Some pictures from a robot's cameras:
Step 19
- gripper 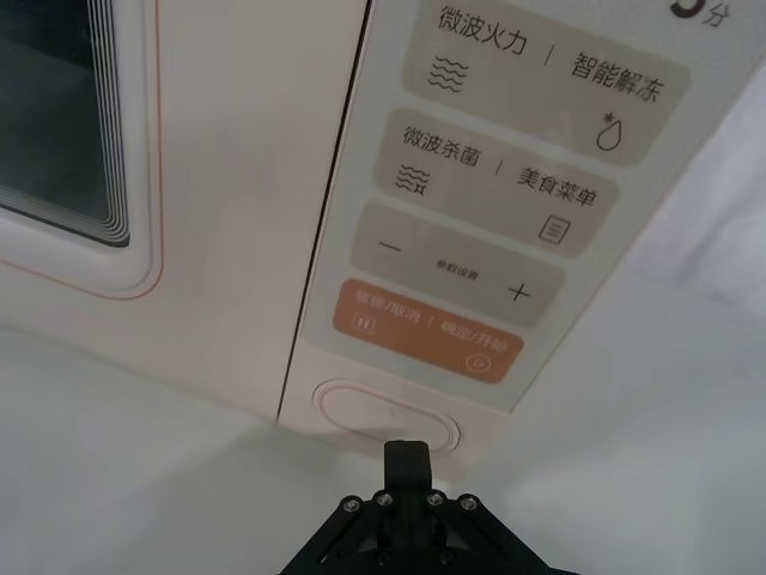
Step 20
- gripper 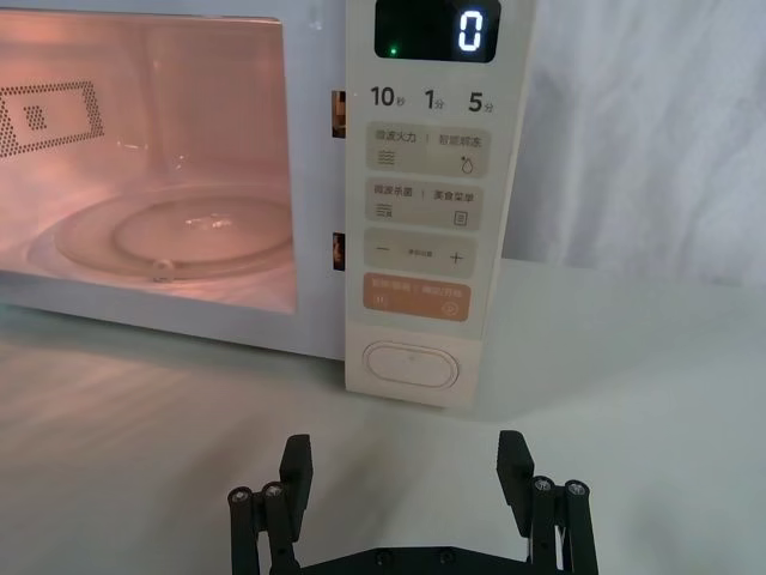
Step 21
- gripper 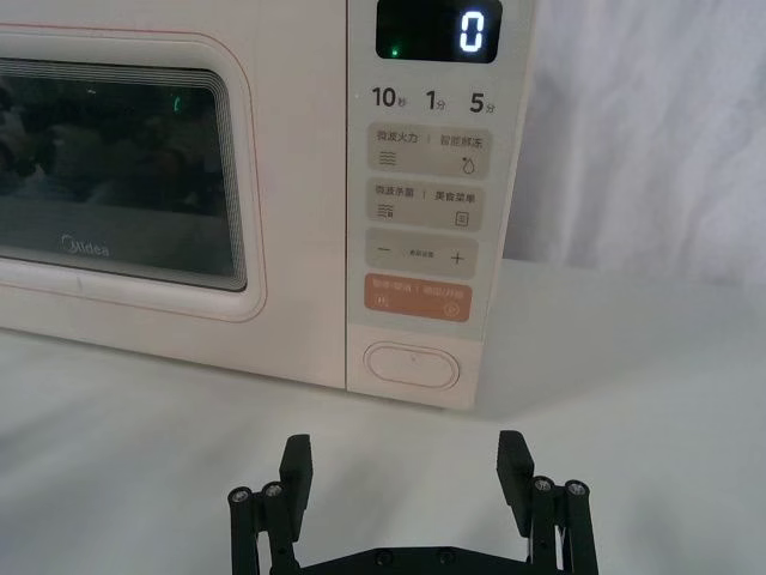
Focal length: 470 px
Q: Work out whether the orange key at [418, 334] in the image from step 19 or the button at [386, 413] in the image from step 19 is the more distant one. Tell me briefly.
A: The button is deeper.
